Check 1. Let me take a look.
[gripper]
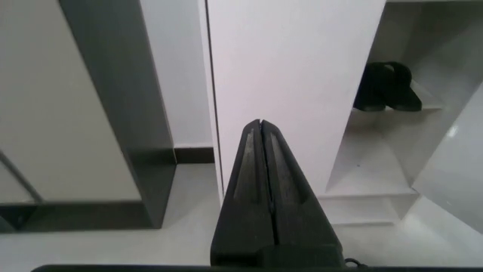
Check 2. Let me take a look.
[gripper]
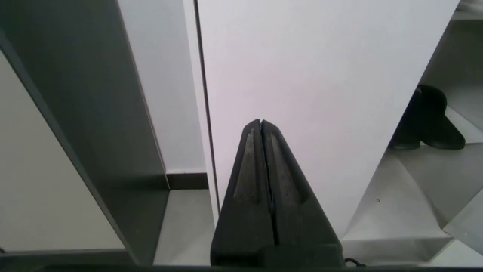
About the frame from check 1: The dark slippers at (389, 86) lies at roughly 0.531 m from the camera.
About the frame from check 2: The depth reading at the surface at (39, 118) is 0.278 m.
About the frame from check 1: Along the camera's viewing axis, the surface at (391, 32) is 0.597 m out.
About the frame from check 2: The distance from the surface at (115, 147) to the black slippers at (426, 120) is 0.537 m.
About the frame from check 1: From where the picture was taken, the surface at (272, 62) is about 0.371 m away.
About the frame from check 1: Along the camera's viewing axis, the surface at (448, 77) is 0.493 m out.
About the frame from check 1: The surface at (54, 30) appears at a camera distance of 0.332 m.
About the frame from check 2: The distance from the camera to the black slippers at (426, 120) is 0.426 m.
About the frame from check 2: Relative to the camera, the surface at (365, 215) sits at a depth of 0.537 m.
